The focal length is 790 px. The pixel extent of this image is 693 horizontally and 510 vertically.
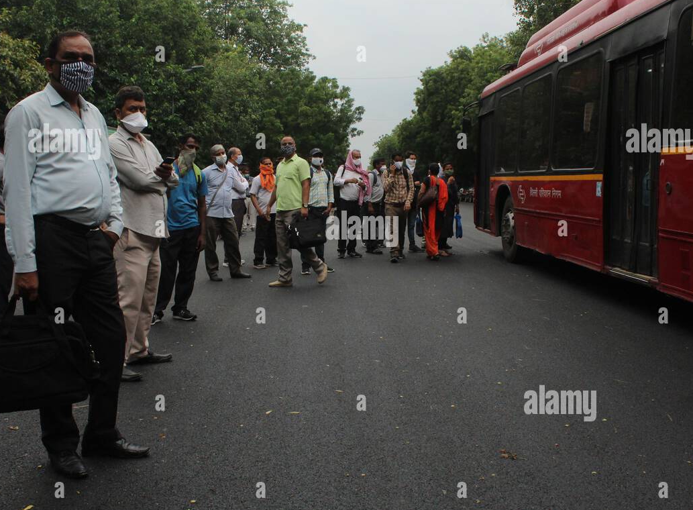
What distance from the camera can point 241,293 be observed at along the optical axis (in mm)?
9877

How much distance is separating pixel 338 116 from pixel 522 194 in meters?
48.8

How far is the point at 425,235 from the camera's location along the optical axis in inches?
554

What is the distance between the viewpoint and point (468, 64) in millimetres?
62860

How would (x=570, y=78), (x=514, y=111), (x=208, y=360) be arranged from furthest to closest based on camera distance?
(x=514, y=111) → (x=570, y=78) → (x=208, y=360)

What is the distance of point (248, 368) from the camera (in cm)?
592

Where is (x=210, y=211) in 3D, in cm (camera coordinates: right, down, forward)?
(-187, -59, 1088)

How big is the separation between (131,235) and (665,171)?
185 inches

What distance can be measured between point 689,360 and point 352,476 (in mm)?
3411

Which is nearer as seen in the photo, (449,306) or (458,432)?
(458,432)

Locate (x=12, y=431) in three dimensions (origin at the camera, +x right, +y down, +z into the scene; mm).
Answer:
(-1873, 988, 4458)

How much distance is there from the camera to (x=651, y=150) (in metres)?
7.57

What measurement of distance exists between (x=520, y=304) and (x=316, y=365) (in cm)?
351

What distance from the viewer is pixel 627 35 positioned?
814cm

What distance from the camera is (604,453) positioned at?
13.0ft

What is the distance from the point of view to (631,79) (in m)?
8.12

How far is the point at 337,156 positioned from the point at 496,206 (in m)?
51.2

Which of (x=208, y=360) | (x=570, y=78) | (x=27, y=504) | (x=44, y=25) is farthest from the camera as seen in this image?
(x=44, y=25)

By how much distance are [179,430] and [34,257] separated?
140cm

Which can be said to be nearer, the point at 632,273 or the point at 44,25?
the point at 632,273

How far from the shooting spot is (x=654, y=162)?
750 centimetres

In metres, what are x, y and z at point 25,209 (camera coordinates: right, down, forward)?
(-1.43, -0.20, 3.55)

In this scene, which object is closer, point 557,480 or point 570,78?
point 557,480
